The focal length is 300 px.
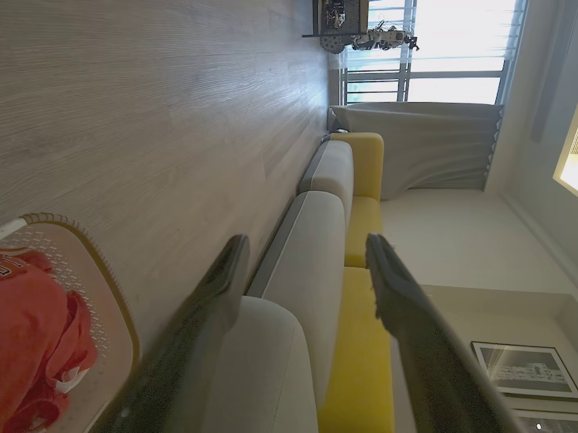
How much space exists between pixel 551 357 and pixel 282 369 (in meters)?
2.374

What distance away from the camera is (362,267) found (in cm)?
202.2

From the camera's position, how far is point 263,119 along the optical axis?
4.387ft

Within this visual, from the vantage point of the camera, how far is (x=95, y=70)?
0.518 metres

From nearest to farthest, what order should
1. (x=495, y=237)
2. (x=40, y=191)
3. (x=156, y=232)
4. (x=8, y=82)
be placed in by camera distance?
(x=8, y=82)
(x=40, y=191)
(x=156, y=232)
(x=495, y=237)

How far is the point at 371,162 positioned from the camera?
2790mm

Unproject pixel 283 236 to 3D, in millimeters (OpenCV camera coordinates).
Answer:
(-24, 94, 1444)

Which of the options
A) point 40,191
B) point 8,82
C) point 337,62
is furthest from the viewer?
point 337,62

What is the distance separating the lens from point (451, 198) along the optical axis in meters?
3.373

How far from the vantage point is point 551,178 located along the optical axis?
2.613 meters

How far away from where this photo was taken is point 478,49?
2.931 metres

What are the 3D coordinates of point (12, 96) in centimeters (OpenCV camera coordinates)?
(-36.9, -16.0, 40.0)

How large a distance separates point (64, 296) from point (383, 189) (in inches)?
132.82

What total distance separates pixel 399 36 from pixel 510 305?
2575 millimetres

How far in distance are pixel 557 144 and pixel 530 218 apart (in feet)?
2.562

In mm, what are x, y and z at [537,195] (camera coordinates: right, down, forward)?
(2577, -213, 2791)

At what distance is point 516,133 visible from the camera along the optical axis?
10.065 ft

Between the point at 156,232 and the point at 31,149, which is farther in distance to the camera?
the point at 156,232

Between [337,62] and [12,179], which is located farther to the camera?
[337,62]

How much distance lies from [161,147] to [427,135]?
3.207 metres

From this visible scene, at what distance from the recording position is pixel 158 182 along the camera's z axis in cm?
69.7

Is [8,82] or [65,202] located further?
[65,202]

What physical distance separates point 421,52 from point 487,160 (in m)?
1.505
